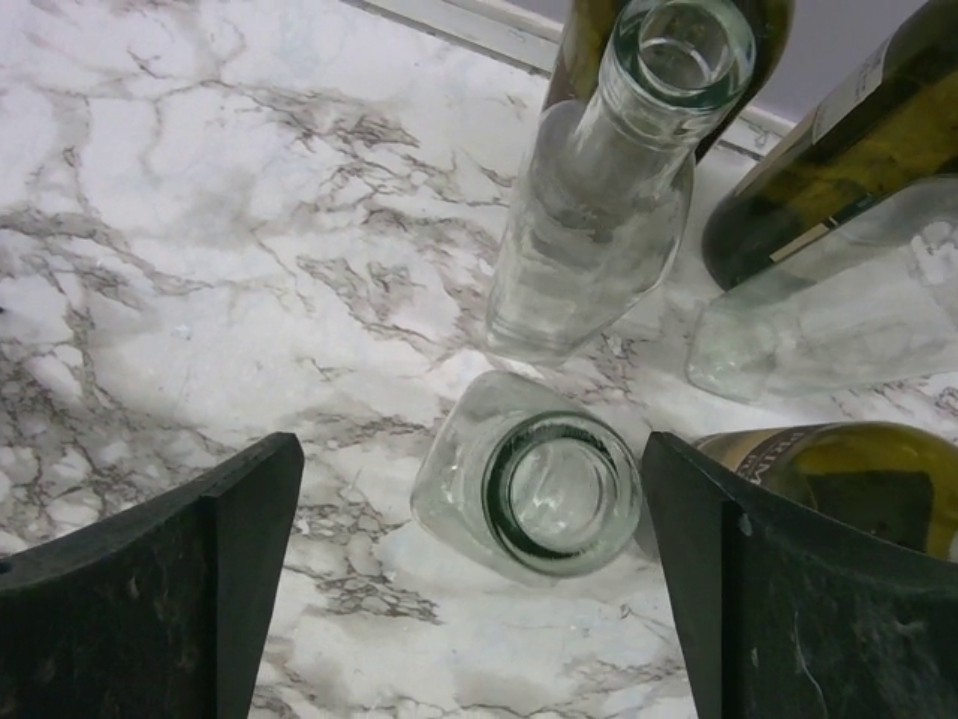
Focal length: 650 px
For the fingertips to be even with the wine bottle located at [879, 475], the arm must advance 1.1 centimetres.
